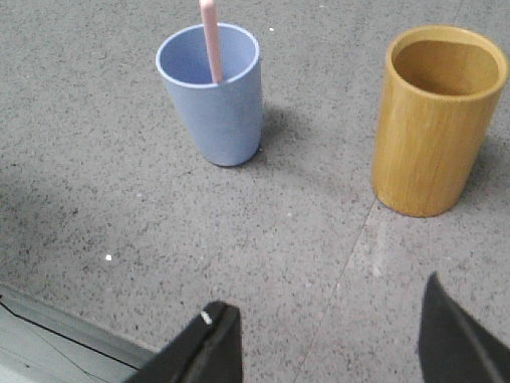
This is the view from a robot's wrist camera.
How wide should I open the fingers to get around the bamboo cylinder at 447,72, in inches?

about 3.1 inches

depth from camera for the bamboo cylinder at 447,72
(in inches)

about 14.9 inches

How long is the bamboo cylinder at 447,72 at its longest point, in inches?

about 5.8 inches

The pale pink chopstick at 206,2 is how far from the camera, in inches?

about 10.1 inches

